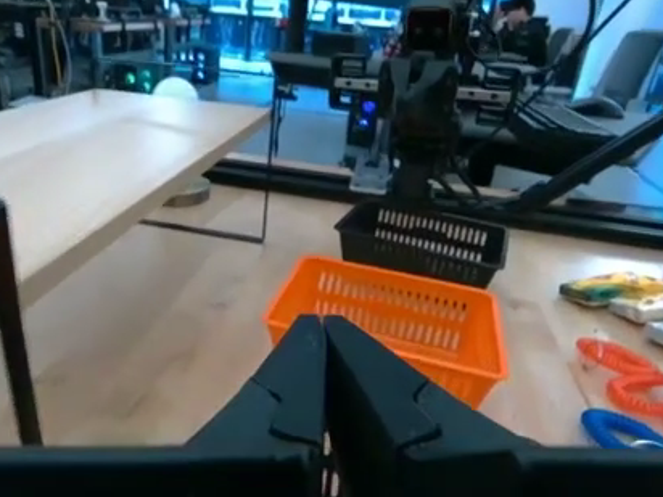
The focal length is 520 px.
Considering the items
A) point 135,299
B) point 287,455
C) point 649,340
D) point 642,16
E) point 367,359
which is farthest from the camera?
point 642,16

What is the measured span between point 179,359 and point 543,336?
1.026ft

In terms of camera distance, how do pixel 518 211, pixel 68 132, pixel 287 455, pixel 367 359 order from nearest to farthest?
pixel 287 455 → pixel 367 359 → pixel 68 132 → pixel 518 211

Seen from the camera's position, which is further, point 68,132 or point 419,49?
point 419,49

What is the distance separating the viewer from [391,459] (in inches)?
2.52

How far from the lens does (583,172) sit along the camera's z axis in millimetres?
723

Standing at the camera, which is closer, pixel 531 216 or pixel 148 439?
pixel 148 439

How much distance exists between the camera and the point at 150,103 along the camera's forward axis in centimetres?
49.1

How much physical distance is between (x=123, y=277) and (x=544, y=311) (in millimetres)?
403

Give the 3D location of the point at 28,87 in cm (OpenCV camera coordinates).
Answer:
(-204.5, -108.7, 327.0)

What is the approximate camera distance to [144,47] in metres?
3.599

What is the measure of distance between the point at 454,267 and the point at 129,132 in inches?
12.10

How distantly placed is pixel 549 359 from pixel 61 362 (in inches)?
15.04

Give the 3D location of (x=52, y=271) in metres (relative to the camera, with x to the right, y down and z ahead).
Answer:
(-0.108, 0.009, 0.189)

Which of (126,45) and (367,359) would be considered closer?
(367,359)

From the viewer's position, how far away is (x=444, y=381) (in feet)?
1.067

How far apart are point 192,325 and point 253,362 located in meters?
0.069

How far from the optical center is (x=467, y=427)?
0.211 ft

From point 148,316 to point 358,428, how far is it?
15.12 inches

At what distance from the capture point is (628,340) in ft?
1.614

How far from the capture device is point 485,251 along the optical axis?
55.9 centimetres

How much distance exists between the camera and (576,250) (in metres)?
0.685

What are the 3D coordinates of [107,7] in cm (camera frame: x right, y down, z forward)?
(-156.3, -168.4, 343.3)
